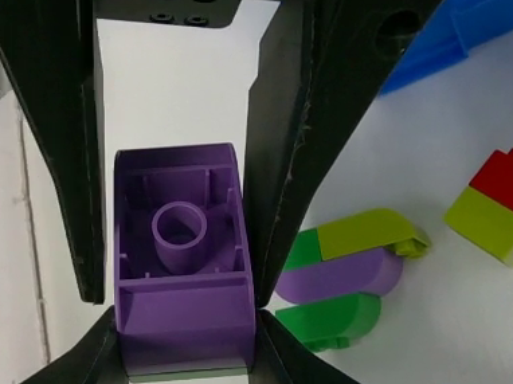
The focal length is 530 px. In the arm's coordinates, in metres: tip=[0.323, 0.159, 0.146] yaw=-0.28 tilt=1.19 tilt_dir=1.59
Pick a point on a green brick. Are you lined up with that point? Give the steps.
Green brick: at (328, 324)
Where the gripper would land if lowered vertically: (378, 343)
Offset right in the picture ≈ -0.014 m
Offset up in the picture ≈ 0.009 m
Picture right, in the arm's axes = (cos(yaw), sin(yaw)) = (cos(-0.28), sin(-0.28)) = (0.961, -0.276)
Picture up, in the arm's axes = (-sin(yaw), cos(yaw)) = (0.276, 0.961)
Move = offset right × picture right + offset up × picture up = -0.014 × (0.961, -0.276) + 0.009 × (0.276, 0.961) = (-0.011, 0.013) m
Goal = tip + move = (0.323, 0.159) + (-0.011, 0.013) = (0.312, 0.172) m
Length of the move = √((-0.011)² + 0.013²) = 0.017 m
Lined up (within 0.02 m)? 0.017 < 0.02, so yes
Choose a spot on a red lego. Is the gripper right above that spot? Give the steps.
Red lego: at (506, 179)
Where the gripper would land if lowered vertically: (378, 343)
Offset right in the picture ≈ 0.072 m
Offset up in the picture ≈ 0.067 m
Picture right, in the arm's axes = (cos(yaw), sin(yaw)) = (cos(-0.28), sin(-0.28)) = (0.961, -0.276)
Picture up, in the arm's axes = (-sin(yaw), cos(yaw)) = (0.276, 0.961)
Move = offset right × picture right + offset up × picture up = 0.072 × (0.961, -0.276) + 0.067 × (0.276, 0.961) = (0.088, 0.045) m
Goal = tip + move = (0.323, 0.159) + (0.088, 0.045) = (0.411, 0.204) m
Length of the move = √(0.088² + 0.045²) = 0.099 m
Lined up (within 0.02 m)? 0.099 ≥ 0.02, so no
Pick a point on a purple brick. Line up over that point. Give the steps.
Purple brick: at (184, 300)
Where the gripper would land if lowered vertically: (378, 343)
Offset right in the picture ≈ 0.015 m (as if seen from straight overhead; perspective puts the point's pixel left of the landing spot)
Offset up in the picture ≈ 0.003 m
Picture right, in the arm's axes = (cos(yaw), sin(yaw)) = (cos(-0.28), sin(-0.28)) = (0.961, -0.276)
Picture up, in the arm's axes = (-sin(yaw), cos(yaw)) = (0.276, 0.961)
Move = offset right × picture right + offset up × picture up = 0.015 × (0.961, -0.276) + 0.003 × (0.276, 0.961) = (0.015, -0.001) m
Goal = tip + move = (0.323, 0.159) + (0.015, -0.001) = (0.338, 0.158) m
Length of the move = √(0.015² + (-0.001)²) = 0.015 m
Lined up to begin with (within 0.02 m)? 0.015 < 0.02, so yes
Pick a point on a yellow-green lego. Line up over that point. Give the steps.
Yellow-green lego: at (501, 232)
Where the gripper would land if lowered vertically: (378, 343)
Offset right in the picture ≈ 0.067 m
Offset up in the picture ≈ 0.043 m
Picture right, in the arm's axes = (cos(yaw), sin(yaw)) = (cos(-0.28), sin(-0.28)) = (0.961, -0.276)
Picture up, in the arm's axes = (-sin(yaw), cos(yaw)) = (0.276, 0.961)
Move = offset right × picture right + offset up × picture up = 0.067 × (0.961, -0.276) + 0.043 × (0.276, 0.961) = (0.076, 0.023) m
Goal = tip + move = (0.323, 0.159) + (0.076, 0.023) = (0.399, 0.182) m
Length of the move = √(0.076² + 0.023²) = 0.079 m
Lined up to begin with (within 0.02 m)? 0.079 ≥ 0.02, so no
